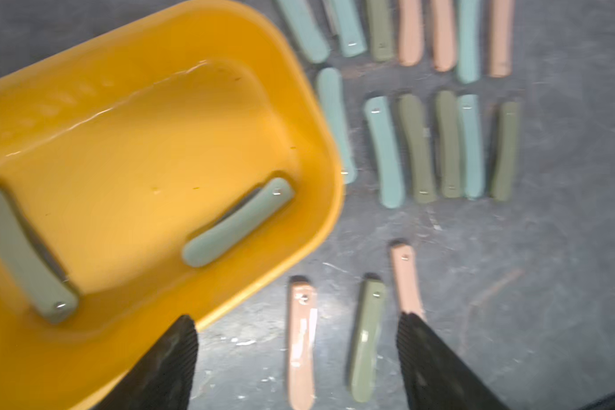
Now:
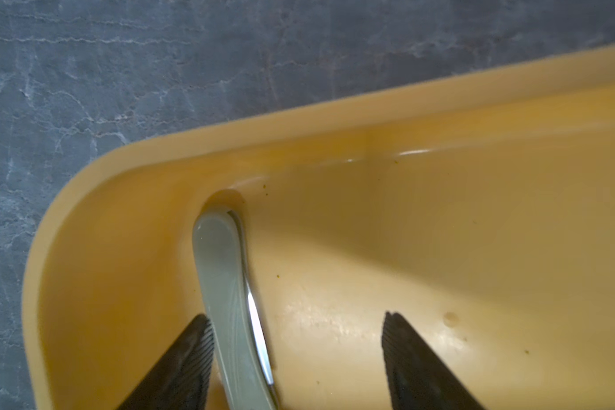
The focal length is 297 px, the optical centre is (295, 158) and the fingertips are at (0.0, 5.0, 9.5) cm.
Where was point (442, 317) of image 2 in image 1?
[152, 189]
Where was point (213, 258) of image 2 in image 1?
out of view
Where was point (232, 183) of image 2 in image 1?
out of view
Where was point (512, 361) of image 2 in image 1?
[192, 194]
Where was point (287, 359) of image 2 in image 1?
[74, 264]
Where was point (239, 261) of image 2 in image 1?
[14, 214]
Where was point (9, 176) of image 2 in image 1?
out of view
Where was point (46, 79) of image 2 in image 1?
out of view
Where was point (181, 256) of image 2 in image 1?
out of view
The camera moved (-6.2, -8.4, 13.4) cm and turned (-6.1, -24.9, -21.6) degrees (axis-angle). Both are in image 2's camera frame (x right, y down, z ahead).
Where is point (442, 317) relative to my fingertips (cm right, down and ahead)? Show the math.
Match in image 1: (152, 189)
Lens distortion: small
Without the rotation = (152, 189) rotated by (6.1, 24.9, 21.6) degrees = (293, 130)
Parallax in y = 130 − 317 = -187 px
Pixels from centre = 130 − 158 = -28 px
Depth = (focal length × move down − pixels from centre × move ahead) / parallax = (297 × (-8.4) − (-28) × 13.4) / (-187) = (-2494.8 − (-375.2)) / (-187) = -2119.6 / (-187) = 11.3 cm
Right of the camera ≈ 5.6 cm
Down from the camera ≈ 5.7 cm
From the fingertips = (right, down, depth) − fingertips = (5.6, 5.7, 11.3) − (0.0, 5.0, 9.5) = (5.6, 0.7, 1.8) cm
Between the fingers? no
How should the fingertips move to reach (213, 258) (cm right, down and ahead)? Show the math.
Match in image 1: out of view, so can't triangulate
Depth ≈ 12.8 cm
Right of the camera ≈ -3.5 cm
Down from the camera ≈ 4.0 cm
From the fingertips = (right, down, depth) − fingertips = (-3.5, 4.0, 12.8) − (0.0, 5.0, 9.5) = (-3.5, -1.0, 3.3) cm
Between the fingers? no
